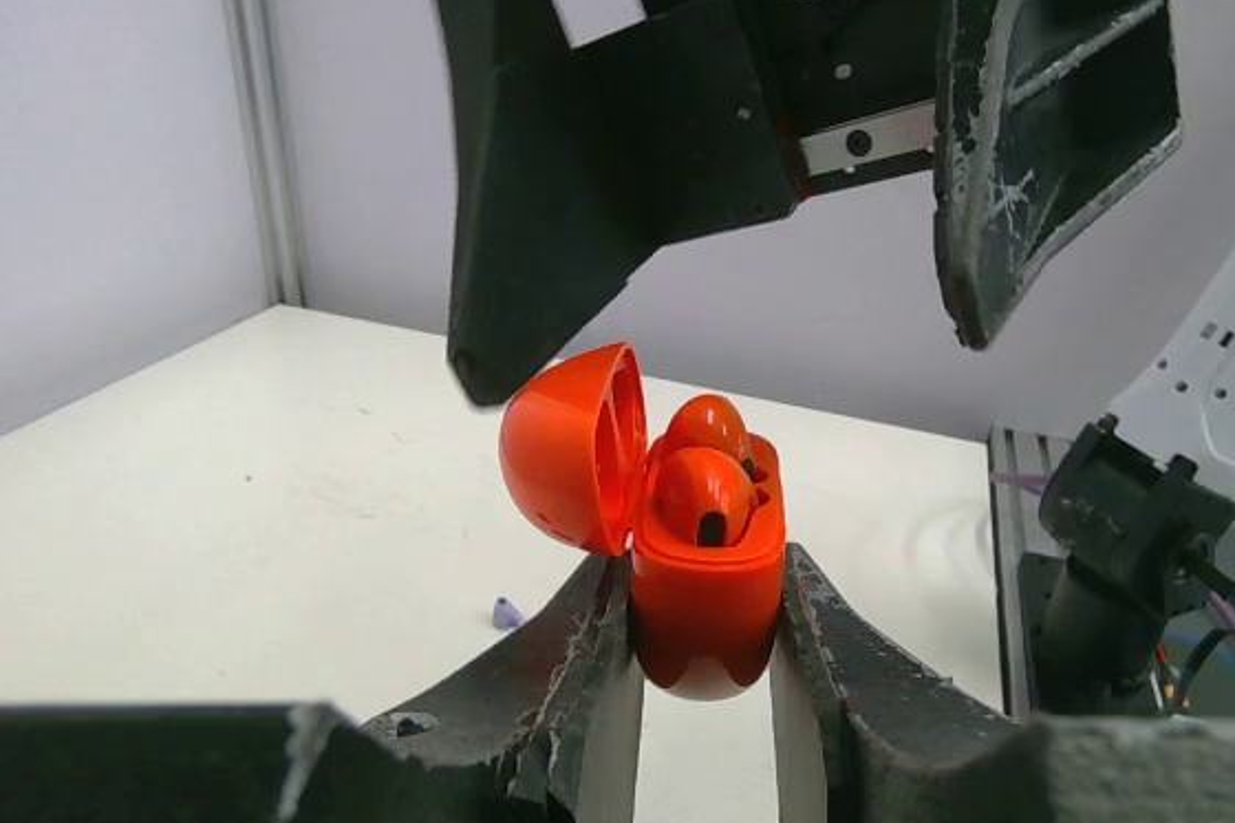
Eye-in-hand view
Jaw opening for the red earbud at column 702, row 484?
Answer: That'd be about 1.3 centimetres.
